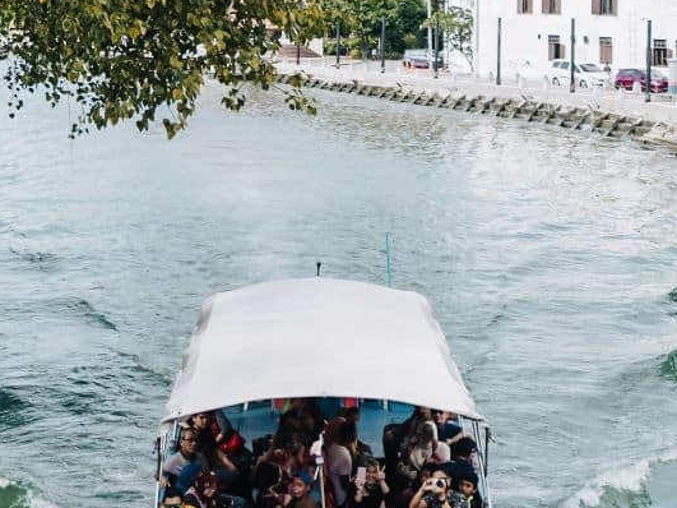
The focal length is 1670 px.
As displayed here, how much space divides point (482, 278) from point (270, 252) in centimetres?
542

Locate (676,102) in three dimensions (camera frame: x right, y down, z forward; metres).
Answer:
(13.28, -5.94, 65.93)

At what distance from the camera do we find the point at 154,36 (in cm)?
1954

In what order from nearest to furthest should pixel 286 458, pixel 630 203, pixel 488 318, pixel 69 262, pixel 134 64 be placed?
pixel 286 458
pixel 134 64
pixel 488 318
pixel 69 262
pixel 630 203

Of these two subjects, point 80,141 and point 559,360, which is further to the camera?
point 80,141

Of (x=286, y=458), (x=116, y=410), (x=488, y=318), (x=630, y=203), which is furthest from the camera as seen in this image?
(x=630, y=203)

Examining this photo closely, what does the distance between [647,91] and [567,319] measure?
43029mm

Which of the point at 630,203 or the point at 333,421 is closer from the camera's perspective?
the point at 333,421

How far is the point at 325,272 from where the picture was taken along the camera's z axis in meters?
35.1

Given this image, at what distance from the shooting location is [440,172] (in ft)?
176

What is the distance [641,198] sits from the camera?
1850 inches

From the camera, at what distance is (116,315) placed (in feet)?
98.4

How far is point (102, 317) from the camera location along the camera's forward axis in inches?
1171

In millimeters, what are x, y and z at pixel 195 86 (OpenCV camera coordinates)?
(-1606, -1884, 18884)

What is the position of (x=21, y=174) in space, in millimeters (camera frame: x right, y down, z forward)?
(-9861, -2472, 52108)

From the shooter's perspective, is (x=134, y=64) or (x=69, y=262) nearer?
(x=134, y=64)

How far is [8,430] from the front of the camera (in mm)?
22137

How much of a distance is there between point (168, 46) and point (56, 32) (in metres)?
1.33

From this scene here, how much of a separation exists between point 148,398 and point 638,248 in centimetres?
1683

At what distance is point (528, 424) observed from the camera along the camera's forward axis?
22.7m

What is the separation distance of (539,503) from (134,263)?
17984 mm

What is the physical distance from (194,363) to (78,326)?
13.3 meters

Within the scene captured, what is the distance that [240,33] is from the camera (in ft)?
64.8
